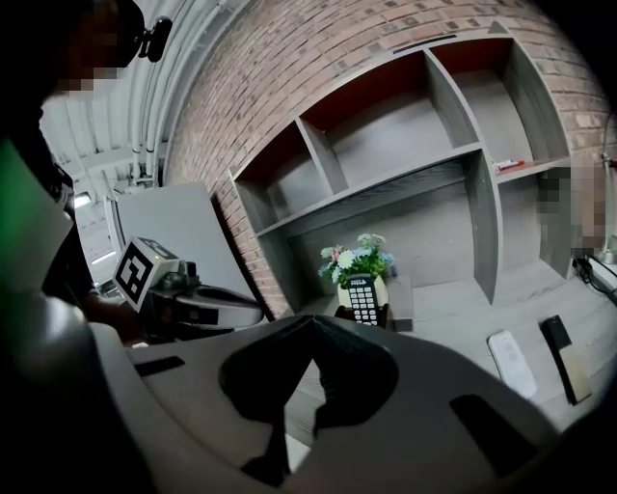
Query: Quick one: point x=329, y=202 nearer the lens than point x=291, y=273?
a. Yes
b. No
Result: a. Yes
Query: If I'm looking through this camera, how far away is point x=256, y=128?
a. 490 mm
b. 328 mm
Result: a. 490 mm
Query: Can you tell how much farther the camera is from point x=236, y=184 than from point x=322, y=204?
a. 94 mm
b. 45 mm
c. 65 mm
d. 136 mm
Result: d. 136 mm
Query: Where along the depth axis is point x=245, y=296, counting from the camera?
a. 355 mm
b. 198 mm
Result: b. 198 mm
